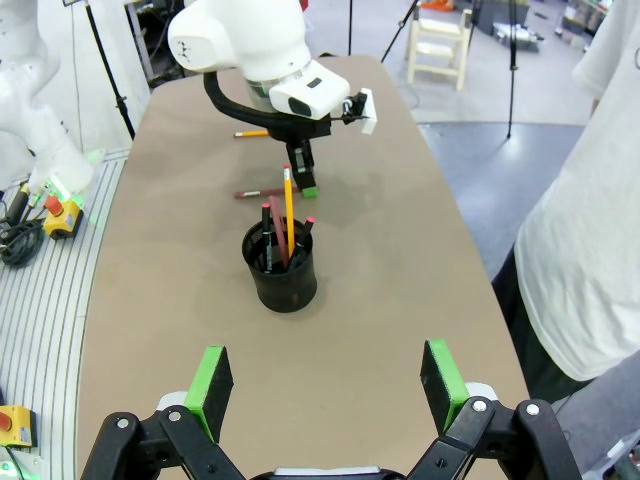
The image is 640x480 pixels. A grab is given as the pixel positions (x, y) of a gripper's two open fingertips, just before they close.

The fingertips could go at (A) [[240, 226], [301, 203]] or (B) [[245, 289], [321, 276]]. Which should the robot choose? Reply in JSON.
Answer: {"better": "A", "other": "off_balance"}

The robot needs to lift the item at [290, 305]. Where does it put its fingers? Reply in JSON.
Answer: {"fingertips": [[244, 270], [317, 258]]}

